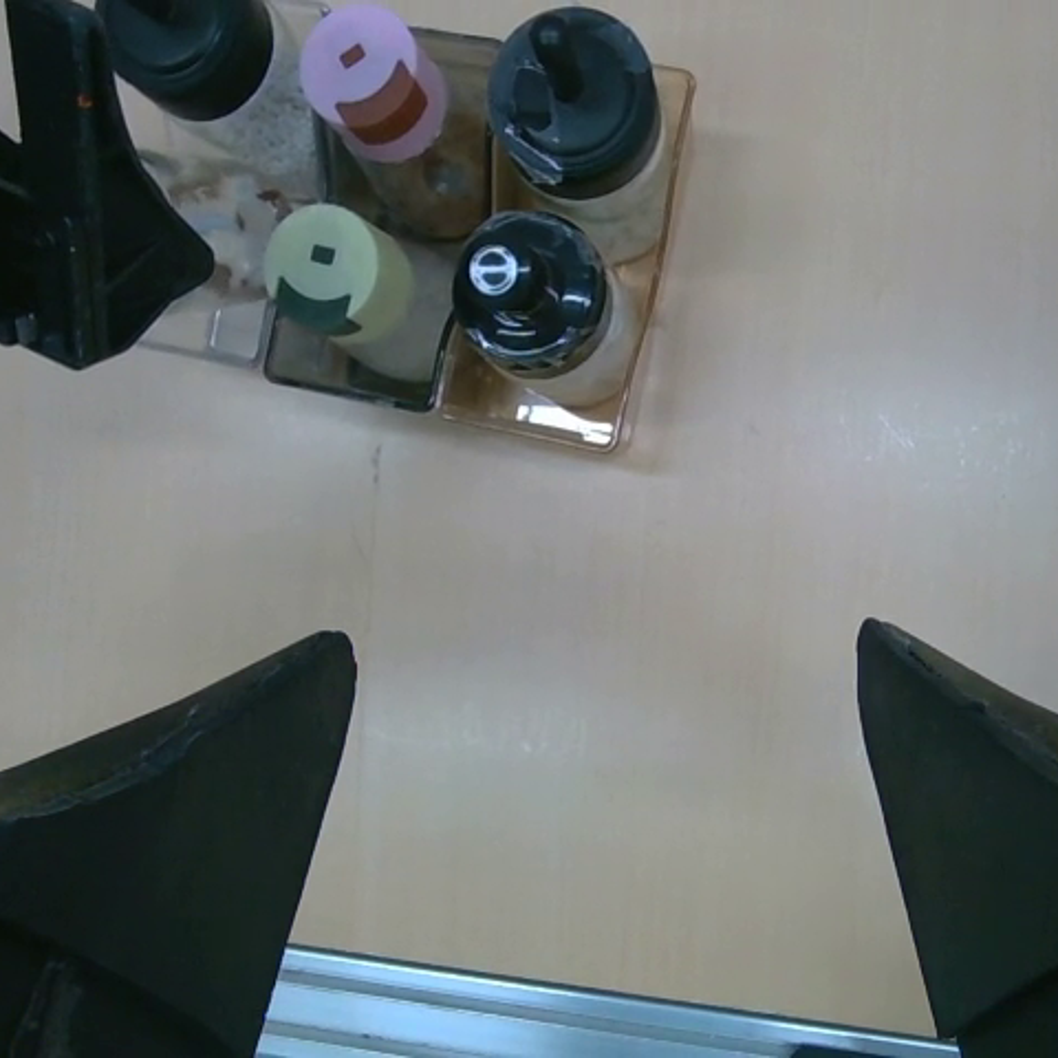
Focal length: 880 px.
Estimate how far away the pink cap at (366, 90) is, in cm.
32.3
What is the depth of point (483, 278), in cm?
29.0
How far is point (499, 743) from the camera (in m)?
0.432
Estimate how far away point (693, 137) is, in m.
0.412
